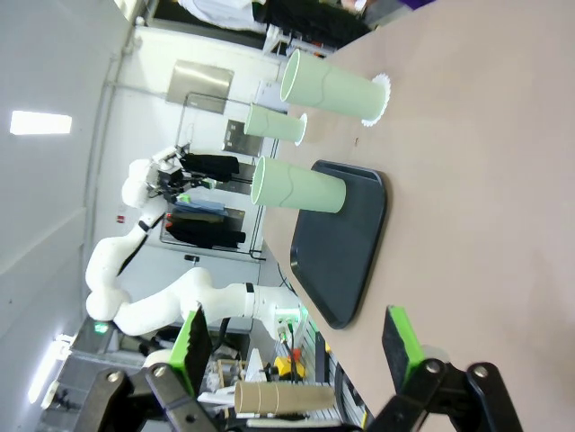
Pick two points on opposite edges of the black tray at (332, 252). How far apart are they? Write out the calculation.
Physical size ≈ 26.5 cm
Edges: (316, 306), (355, 166)
Size in the image = √((355 - 316)² + (306 - 166)²) = 145 px
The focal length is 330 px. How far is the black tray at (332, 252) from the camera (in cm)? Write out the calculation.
Distance = focal length · physical size / size in the image = 330 · 26.5 / 145 = 60.3 cm
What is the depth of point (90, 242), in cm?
375.3
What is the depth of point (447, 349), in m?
0.296
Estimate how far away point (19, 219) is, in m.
2.025
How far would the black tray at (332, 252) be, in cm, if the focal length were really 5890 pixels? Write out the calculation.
Distance = focal length · physical size / size in the image = 5890 · 26.5 / 145 = 1076.4 cm
